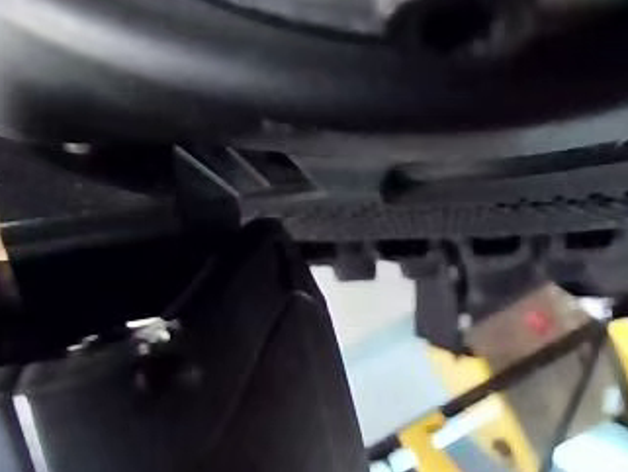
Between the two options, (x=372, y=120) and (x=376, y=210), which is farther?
(x=376, y=210)

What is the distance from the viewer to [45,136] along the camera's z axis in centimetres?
7.1

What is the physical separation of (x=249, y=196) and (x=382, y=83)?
31 mm

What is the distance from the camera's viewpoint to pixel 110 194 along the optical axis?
0.068 m

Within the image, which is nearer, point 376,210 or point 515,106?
point 515,106

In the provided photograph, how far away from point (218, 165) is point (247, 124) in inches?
0.40

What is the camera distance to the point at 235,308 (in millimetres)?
63

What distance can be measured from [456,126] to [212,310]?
0.099ft

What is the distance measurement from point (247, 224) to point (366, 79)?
2.5 centimetres

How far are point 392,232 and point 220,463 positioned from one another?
4.9cm

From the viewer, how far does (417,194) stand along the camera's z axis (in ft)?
0.263

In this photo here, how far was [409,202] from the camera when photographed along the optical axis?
0.082 metres

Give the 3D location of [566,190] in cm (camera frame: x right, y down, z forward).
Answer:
(3.4, -0.6, 7.8)

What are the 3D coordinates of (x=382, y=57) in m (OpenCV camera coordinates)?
(0.006, -0.016, 0.056)

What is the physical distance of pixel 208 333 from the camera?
59mm

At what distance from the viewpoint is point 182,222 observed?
6.7 centimetres

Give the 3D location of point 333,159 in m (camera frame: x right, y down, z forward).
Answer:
(0.002, -0.009, 0.071)

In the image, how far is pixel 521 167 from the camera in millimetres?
75

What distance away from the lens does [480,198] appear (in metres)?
0.082

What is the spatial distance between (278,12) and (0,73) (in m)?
0.031

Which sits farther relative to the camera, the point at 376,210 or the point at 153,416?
the point at 376,210
